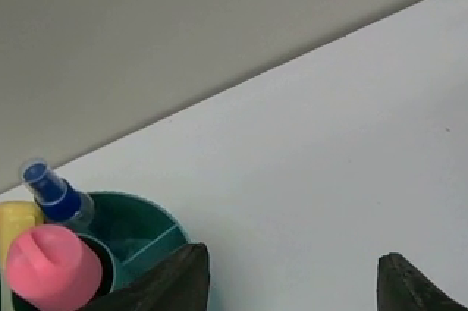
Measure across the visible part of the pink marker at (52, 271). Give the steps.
Physical size: about 4.2 cm
Opposite edges: (29, 305), (77, 236)
Size in pixels = sqrt((77 - 29)^2 + (305 - 236)^2) = 84 px
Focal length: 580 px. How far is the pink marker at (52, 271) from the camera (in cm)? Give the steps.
Depth = focal length * physical size / size in pixels = 580 * 4.2 / 84 = 29.0 cm
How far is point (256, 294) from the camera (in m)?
0.44
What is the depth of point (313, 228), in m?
0.47
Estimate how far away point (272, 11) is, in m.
0.50
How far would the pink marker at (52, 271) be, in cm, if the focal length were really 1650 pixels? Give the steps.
Depth = focal length * physical size / size in pixels = 1650 * 4.2 / 84 = 82.5 cm
